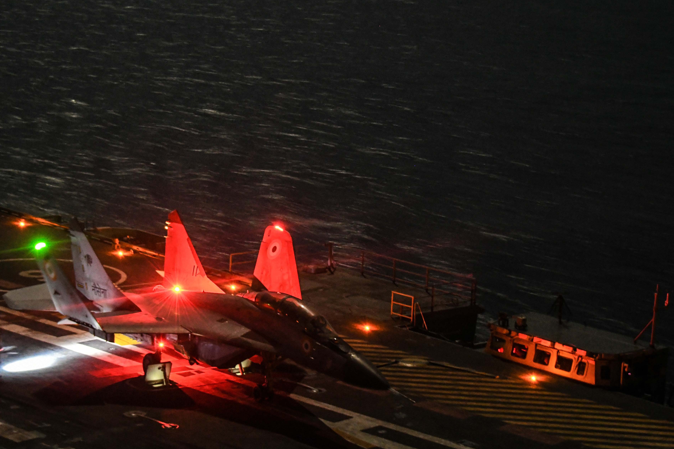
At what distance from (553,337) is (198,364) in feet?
47.2

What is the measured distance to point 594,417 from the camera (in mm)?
38384

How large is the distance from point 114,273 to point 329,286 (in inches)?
404

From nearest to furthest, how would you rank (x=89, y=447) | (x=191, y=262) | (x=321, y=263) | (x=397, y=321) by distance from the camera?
(x=89, y=447) → (x=191, y=262) → (x=397, y=321) → (x=321, y=263)

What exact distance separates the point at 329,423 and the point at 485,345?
55.0 ft

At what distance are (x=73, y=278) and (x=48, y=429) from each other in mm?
17179

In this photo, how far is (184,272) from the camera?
133 feet

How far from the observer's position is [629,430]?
37.4 m

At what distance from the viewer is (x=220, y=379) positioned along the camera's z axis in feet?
133

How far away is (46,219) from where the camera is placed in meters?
64.7

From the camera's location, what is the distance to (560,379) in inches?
1670

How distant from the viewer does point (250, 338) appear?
1458 inches

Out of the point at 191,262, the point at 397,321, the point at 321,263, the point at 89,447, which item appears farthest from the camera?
the point at 321,263

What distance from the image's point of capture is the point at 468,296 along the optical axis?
72680 millimetres

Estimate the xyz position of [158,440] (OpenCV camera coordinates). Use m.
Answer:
(-5.63, 6.84, 34.58)

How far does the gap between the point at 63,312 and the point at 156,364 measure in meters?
3.93

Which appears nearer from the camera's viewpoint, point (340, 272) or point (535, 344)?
point (535, 344)

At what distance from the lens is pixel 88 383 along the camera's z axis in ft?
129

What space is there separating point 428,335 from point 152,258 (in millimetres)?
16332

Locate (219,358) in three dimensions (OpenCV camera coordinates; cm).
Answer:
(-411, 470, 3845)

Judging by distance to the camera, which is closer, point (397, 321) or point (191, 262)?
point (191, 262)

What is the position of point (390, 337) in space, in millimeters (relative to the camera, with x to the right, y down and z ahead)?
(2224, 4750, 46118)

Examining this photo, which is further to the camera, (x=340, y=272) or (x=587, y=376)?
(x=340, y=272)
